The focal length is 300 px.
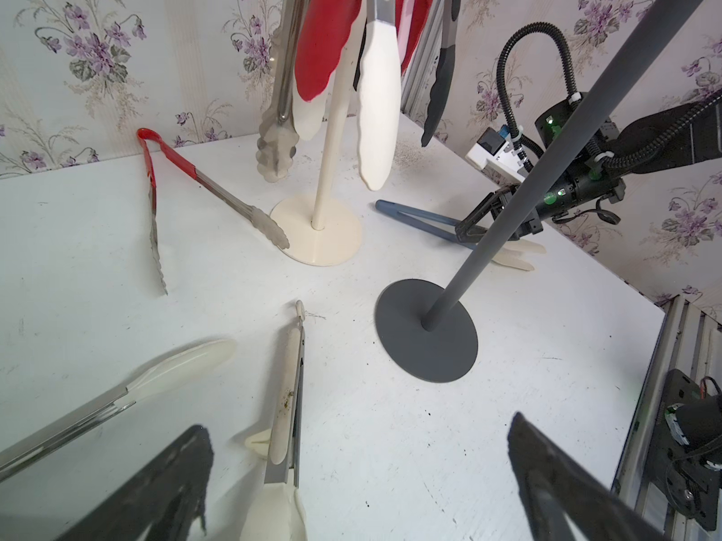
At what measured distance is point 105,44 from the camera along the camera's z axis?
384 millimetres

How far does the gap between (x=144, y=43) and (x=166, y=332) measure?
14.68 inches

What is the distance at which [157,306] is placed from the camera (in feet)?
1.07

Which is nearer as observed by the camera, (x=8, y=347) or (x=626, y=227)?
(x=8, y=347)

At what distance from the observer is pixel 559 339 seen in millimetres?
446

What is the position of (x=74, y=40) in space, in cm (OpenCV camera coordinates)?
(-34.7, -26.1, 36.4)

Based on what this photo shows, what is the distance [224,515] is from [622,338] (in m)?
0.58

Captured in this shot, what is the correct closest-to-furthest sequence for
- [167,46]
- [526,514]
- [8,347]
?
1. [526,514]
2. [8,347]
3. [167,46]

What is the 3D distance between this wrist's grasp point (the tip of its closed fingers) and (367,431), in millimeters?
231

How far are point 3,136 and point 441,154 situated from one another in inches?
28.09

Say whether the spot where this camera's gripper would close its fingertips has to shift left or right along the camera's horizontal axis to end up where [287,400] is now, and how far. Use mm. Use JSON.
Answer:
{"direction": "left", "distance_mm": 67}

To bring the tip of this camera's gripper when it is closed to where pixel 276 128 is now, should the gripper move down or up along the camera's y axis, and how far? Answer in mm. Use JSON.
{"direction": "up", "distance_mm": 176}

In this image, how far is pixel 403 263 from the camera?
0.46 m

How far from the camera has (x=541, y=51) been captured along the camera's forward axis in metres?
0.61

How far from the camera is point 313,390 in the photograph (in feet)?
1.03

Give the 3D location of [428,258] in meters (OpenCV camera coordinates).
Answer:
(0.106, -0.018, 0.478)

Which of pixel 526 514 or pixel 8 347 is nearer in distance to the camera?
pixel 526 514

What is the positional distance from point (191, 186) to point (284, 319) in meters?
0.25

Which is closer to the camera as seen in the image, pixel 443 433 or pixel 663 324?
pixel 443 433

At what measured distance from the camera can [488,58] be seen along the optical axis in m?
0.68

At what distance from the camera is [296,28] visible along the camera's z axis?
0.758 feet

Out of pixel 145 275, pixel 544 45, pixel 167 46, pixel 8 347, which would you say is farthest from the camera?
pixel 544 45

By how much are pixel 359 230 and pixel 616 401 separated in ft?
1.36

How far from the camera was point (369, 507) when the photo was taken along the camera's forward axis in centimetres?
26.8

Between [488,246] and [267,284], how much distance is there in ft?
0.83

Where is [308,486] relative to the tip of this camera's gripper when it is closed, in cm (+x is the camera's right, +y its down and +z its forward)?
(-4.6, 12.6, 17.0)

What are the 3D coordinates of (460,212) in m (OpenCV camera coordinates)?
(0.188, -0.104, 0.577)
